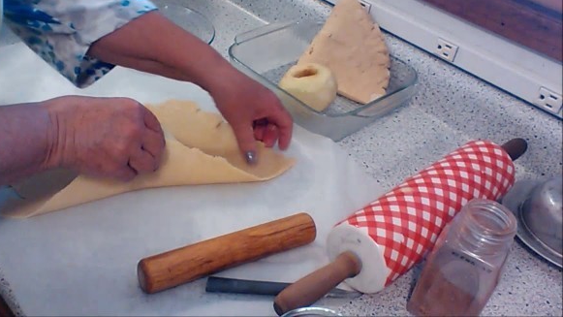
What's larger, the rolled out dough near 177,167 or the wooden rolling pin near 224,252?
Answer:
rolled out dough
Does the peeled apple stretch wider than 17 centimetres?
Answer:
Nope
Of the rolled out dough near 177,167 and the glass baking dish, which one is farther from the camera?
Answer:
glass baking dish
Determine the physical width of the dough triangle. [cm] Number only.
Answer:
13.1
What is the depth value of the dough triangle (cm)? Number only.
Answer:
119.4
